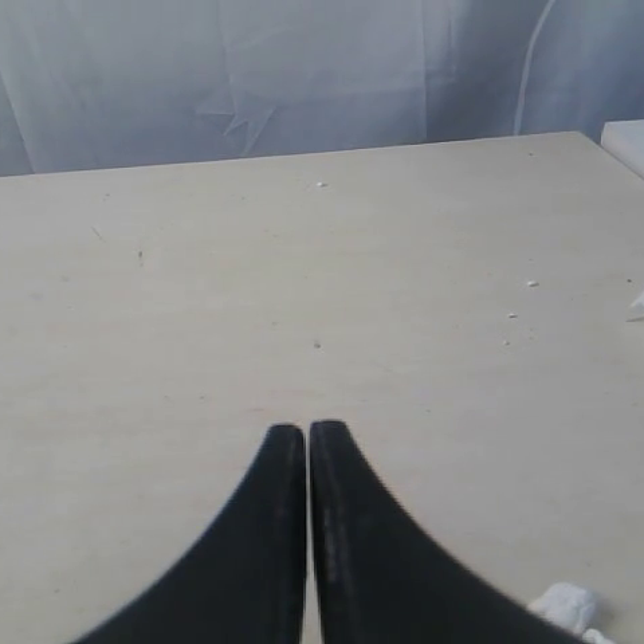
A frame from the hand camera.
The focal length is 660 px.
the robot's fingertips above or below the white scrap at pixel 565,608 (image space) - above
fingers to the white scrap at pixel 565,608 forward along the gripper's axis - 98 mm
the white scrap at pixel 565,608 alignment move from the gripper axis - right: 102 mm, then down: 131 mm
